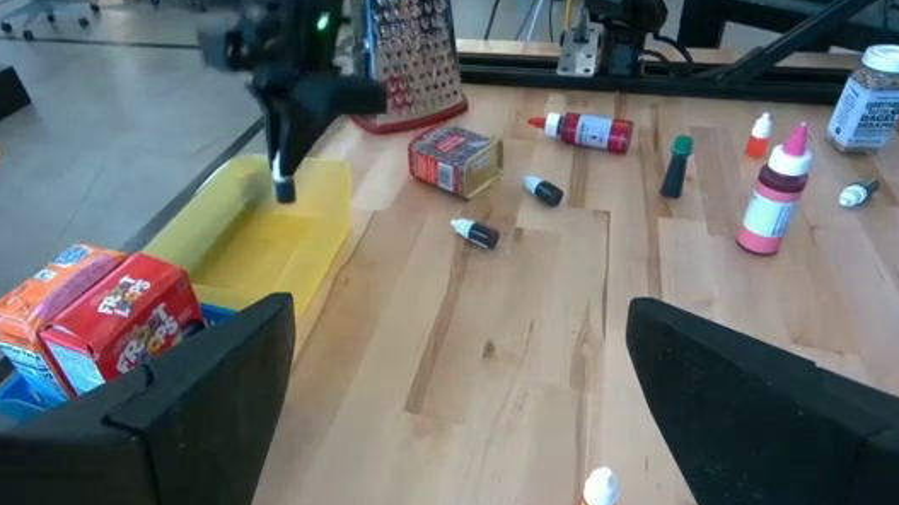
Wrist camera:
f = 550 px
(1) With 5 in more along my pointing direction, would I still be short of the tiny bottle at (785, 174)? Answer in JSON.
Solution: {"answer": true}
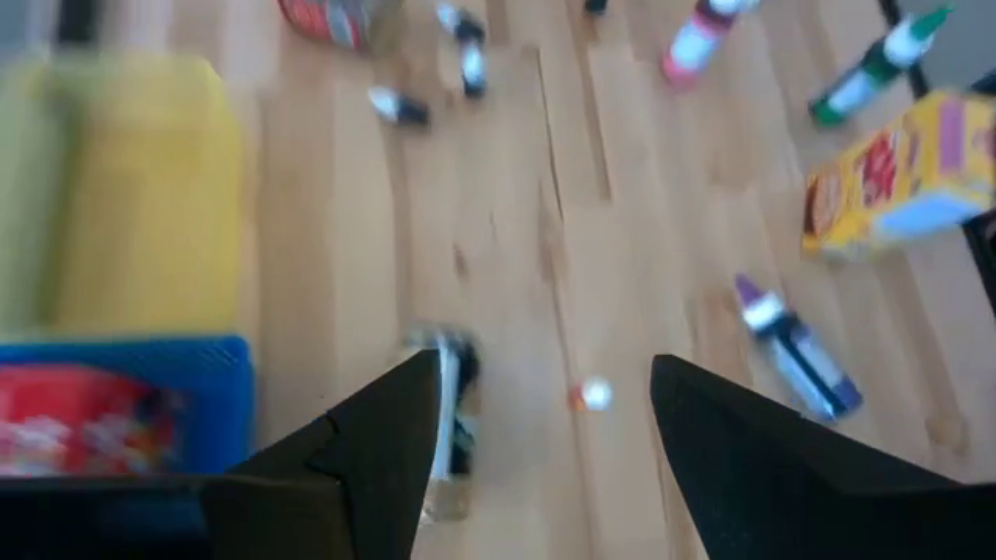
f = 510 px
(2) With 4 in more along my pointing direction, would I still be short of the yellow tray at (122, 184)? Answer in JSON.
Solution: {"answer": true}
